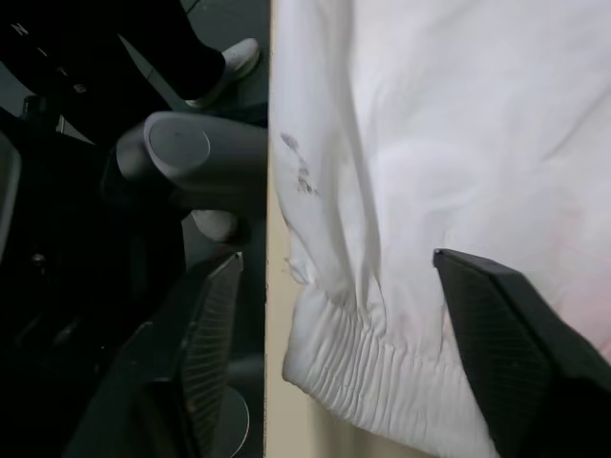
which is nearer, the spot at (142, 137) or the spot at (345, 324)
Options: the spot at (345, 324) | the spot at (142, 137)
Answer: the spot at (345, 324)
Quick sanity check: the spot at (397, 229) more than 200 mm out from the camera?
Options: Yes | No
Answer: No
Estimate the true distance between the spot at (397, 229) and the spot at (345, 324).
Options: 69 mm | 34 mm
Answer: 34 mm
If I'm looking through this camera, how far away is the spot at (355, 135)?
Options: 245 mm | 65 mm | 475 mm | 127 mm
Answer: 127 mm
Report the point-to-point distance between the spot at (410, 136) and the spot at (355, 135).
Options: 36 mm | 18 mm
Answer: 18 mm
